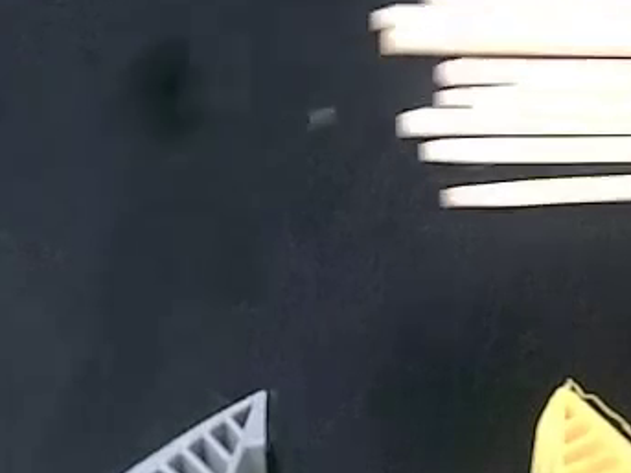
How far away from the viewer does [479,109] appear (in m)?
0.19

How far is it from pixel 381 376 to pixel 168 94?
8.2cm

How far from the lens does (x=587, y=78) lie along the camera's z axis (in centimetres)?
19.3

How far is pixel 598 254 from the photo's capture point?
18.6 cm

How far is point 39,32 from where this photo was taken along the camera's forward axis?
0.20 metres

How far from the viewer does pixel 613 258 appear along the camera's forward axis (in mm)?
185

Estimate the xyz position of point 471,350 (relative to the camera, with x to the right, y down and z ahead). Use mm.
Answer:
(34, 25, 183)

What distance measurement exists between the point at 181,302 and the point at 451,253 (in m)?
0.06

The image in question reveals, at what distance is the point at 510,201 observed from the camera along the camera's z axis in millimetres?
189

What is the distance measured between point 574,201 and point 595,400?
0.04m

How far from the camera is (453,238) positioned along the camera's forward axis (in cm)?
18.8

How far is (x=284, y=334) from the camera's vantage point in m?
0.18

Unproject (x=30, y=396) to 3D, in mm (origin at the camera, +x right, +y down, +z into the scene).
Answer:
(-64, 36, 185)

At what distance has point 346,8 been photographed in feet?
0.66

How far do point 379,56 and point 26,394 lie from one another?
0.365ft

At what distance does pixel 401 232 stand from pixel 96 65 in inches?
3.22

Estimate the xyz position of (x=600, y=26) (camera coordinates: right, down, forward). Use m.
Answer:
(0.065, -0.048, 0.195)

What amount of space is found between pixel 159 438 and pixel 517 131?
0.347ft
